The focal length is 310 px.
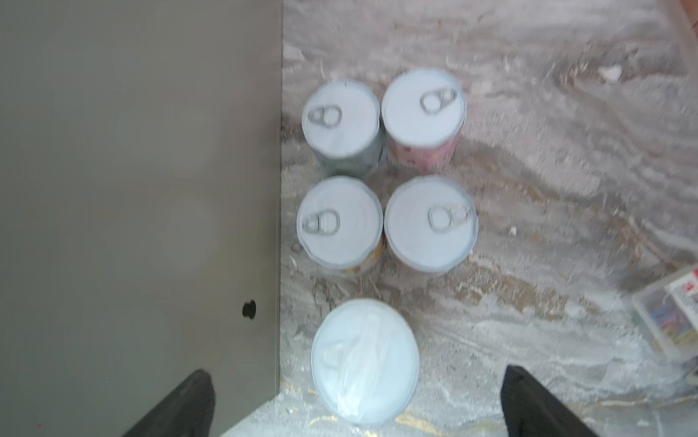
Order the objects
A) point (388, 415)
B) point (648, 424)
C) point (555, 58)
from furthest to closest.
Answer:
1. point (555, 58)
2. point (648, 424)
3. point (388, 415)

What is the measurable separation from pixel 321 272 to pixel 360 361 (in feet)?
0.405

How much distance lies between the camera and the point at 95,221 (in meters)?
0.137

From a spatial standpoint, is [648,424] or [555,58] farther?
[555,58]

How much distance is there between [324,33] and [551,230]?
0.339 m

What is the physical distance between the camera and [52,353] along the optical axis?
120 millimetres

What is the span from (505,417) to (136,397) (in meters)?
0.166

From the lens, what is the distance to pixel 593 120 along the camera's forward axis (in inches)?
12.08

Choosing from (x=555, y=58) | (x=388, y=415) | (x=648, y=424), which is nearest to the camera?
(x=388, y=415)

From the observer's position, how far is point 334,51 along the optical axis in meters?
0.380

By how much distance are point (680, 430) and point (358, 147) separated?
33.4cm

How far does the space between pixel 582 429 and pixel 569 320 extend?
0.252m

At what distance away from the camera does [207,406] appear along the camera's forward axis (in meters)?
0.091

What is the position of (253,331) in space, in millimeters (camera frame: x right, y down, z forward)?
(-80, 88, 257)

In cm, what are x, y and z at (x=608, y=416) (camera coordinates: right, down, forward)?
(21.2, 15.1, 24.9)

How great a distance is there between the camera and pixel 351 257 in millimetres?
254

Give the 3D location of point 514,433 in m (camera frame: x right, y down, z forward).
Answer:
(0.048, 0.058, 0.089)

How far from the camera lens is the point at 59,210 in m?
0.124

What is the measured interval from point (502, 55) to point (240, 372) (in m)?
0.397

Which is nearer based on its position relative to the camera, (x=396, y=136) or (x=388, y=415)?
(x=388, y=415)

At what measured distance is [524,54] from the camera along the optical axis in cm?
33.6

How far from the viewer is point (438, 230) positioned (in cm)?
24.8
